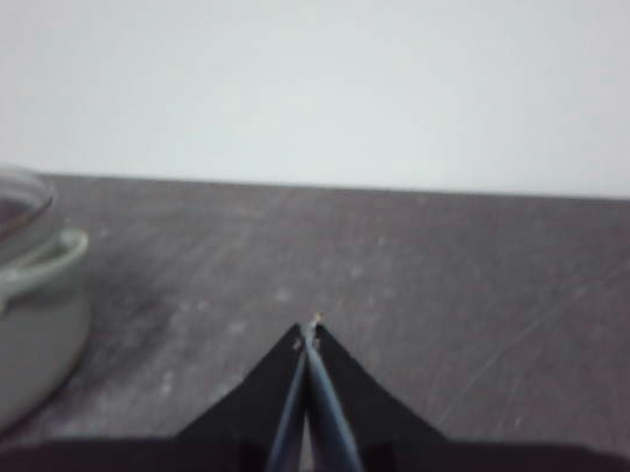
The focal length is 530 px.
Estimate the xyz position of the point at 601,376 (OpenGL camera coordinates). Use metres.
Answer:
(0.206, -0.101, -0.388)

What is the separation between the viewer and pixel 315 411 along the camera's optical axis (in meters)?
0.110

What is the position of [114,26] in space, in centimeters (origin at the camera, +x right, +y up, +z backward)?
(-29.1, 30.6, -77.2)

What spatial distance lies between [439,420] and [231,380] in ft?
0.498

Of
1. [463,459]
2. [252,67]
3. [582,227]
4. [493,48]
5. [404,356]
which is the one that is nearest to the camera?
[463,459]

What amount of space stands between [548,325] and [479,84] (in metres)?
0.373

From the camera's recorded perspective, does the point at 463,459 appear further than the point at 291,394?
No

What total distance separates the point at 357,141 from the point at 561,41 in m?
0.284

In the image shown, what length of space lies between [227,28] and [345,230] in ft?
1.102

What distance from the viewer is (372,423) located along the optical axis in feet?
0.276

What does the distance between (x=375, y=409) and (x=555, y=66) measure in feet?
2.279

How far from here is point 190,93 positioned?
79.6 cm

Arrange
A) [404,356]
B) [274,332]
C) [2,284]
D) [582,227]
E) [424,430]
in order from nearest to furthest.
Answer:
[424,430], [2,284], [404,356], [274,332], [582,227]

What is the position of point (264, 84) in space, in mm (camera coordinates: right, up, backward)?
(-73, 220, -765)

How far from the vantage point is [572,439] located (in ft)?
1.095

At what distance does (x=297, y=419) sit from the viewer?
108mm

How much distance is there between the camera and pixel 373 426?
0.083m

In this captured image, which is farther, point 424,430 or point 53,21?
point 53,21

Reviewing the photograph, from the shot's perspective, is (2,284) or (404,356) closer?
(2,284)

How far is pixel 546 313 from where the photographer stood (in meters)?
0.464

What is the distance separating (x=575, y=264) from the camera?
547 millimetres

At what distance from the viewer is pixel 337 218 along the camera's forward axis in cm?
68.9

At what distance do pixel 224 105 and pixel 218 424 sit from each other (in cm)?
75.5
